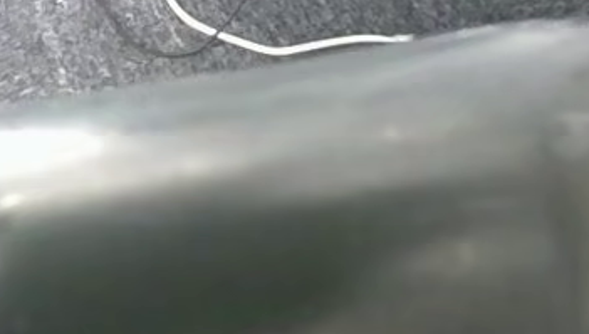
<question>How much distance separates the camera from the spot at pixel <5, 27>?</question>
<answer>791 millimeters</answer>
<question>Report the point-to-point distance between the spot at pixel <329, 36> and the spot at pixel <400, 2>.</question>
<answer>80 millimeters</answer>
<question>How far is the spot at pixel <143, 51> from me, looking through this camera?</question>
<answer>765 millimeters</answer>
<question>In this picture, how far from the camera is the spot at pixel <20, 71>?</question>
<answer>768 millimeters</answer>
<question>Estimate depth: the spot at pixel <329, 36>.</question>
<answer>763 millimeters</answer>
<question>From this vantage point, how far off is the spot at pixel <400, 2>?</question>
<answer>776 millimeters</answer>
